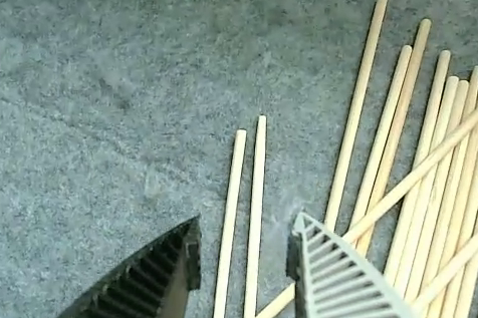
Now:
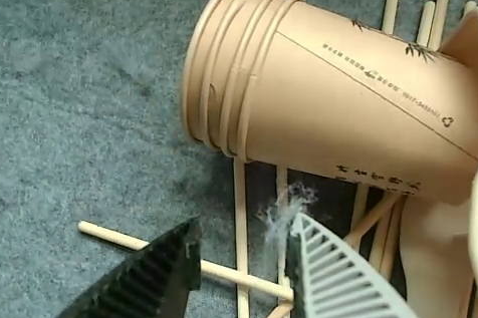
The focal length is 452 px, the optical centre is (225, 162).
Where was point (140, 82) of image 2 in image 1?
[119, 94]
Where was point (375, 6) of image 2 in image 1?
[356, 45]
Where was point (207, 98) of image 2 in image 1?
moved
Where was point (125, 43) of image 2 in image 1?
[108, 54]
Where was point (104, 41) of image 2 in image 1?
[88, 50]
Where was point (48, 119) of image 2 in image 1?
[22, 122]
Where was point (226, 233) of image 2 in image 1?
hidden
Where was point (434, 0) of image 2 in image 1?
[411, 45]
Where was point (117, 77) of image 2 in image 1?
[98, 87]
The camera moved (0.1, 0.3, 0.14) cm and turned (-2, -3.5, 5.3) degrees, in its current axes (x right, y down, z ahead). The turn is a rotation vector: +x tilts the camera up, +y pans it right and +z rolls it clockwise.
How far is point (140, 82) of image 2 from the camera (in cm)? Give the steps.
In image 1: (119, 94)
Lens distortion: small
Corrected for the turn = (119, 94) rotated by (2, 3.5, -5.3) degrees = (141, 88)
Disparity in y = 88 - 82 = 6 px, too small to triangulate
Depth: about 25.3 cm
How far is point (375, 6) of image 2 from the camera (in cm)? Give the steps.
In image 1: (356, 45)
Lens distortion: small
Corrected for the turn = (356, 45) rotated by (2, 3.5, -5.3) degrees = (375, 12)
Disparity in y = 12 - 6 = 6 px, too small to triangulate
Depth: about 23.8 cm
